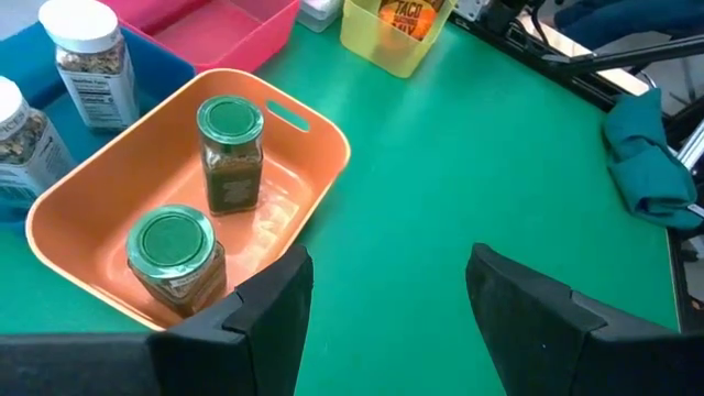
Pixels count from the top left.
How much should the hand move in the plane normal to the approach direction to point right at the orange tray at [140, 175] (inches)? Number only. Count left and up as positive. 7.2, -0.9
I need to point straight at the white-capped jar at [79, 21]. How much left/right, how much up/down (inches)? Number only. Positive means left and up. 8.2, 3.6
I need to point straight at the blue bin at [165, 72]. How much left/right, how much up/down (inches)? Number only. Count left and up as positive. 7.5, 2.2
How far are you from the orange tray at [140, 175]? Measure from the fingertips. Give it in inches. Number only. 10.1
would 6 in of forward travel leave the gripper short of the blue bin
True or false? true
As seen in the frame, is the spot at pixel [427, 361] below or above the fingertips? below
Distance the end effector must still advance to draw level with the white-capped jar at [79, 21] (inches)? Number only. 7.3
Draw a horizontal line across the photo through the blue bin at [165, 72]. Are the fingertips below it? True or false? true
